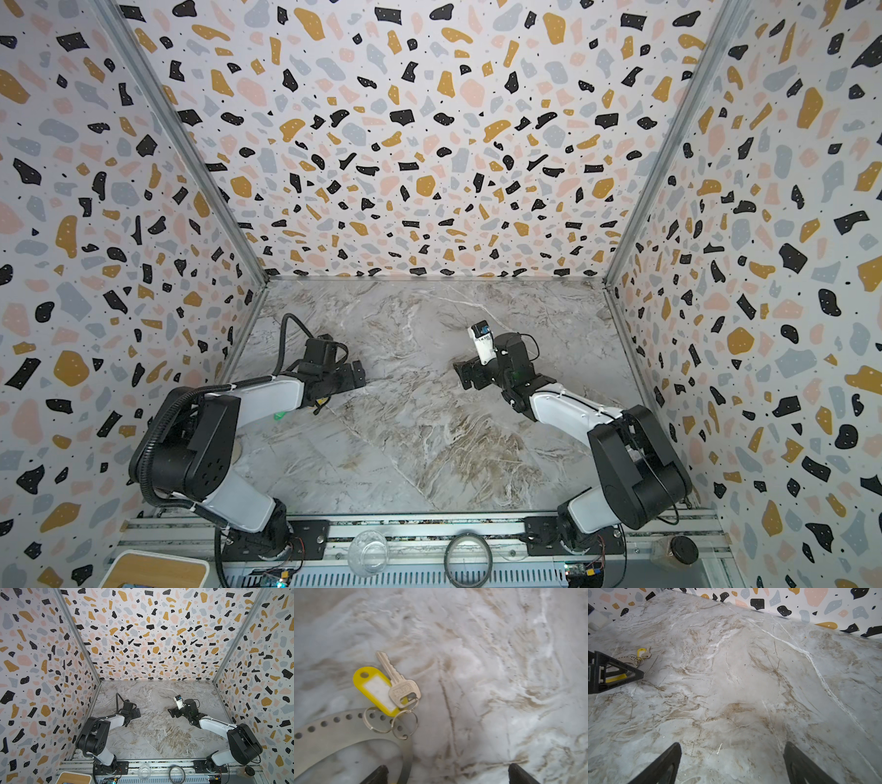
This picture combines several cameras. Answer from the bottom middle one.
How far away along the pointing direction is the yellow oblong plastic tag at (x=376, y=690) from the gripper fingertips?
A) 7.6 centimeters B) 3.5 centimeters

B

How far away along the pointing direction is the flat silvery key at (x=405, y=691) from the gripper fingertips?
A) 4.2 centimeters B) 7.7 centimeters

A

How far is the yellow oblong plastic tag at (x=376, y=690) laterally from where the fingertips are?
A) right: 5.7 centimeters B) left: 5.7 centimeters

B

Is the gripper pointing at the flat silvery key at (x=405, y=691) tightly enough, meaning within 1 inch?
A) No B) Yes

A

